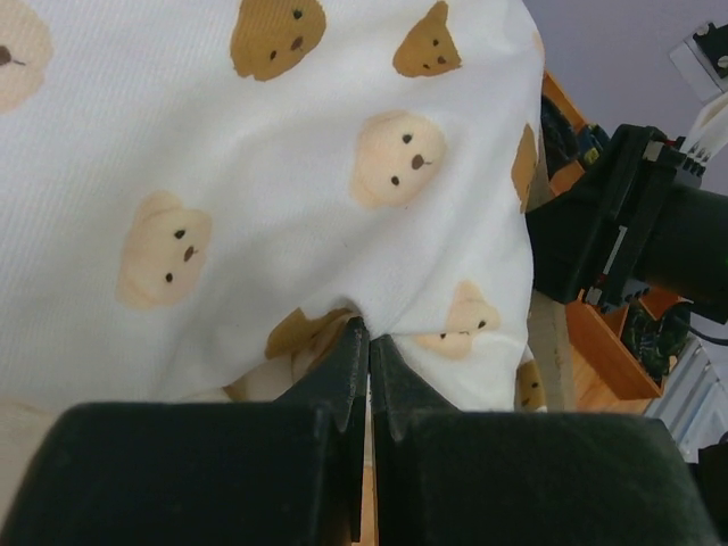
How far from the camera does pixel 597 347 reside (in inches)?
19.54

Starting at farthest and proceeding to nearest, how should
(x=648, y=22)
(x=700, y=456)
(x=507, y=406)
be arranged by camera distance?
1. (x=648, y=22)
2. (x=700, y=456)
3. (x=507, y=406)

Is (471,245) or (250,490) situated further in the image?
(471,245)

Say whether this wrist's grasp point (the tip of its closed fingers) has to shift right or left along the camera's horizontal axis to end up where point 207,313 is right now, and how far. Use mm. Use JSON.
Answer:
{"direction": "left", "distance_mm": 52}

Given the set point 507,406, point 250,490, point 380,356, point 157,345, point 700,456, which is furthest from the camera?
point 700,456

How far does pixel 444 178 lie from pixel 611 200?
13.1 cm

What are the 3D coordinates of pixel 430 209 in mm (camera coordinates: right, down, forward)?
(19, -22, 146)

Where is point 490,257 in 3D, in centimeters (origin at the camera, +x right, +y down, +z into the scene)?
(4.3, -0.7, 15.9)

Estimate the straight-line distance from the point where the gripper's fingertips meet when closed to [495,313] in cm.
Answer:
4.5

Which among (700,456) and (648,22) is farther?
(648,22)

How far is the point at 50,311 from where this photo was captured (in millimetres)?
121

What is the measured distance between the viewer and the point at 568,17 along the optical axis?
0.659 meters

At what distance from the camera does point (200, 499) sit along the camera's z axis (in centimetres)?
3.0

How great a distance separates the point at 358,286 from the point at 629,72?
68.4cm

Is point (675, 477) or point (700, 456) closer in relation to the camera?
point (675, 477)

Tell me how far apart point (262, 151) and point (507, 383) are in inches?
4.61

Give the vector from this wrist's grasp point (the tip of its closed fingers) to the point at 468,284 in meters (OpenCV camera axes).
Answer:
(0.034, -0.016, 0.001)

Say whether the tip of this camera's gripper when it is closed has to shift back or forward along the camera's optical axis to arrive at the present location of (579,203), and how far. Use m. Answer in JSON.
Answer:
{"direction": "forward", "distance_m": 0.101}

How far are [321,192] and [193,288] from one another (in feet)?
0.167

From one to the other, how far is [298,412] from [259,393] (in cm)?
11.1

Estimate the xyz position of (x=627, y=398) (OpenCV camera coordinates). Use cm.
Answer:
(30.3, 14.4, 52.0)

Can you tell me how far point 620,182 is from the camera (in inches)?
9.01

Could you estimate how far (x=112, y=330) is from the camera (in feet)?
0.431

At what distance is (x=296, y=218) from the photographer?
14.2cm

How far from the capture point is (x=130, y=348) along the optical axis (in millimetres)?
134

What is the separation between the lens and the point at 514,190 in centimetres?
17.5

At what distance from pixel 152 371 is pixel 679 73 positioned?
2.361 ft
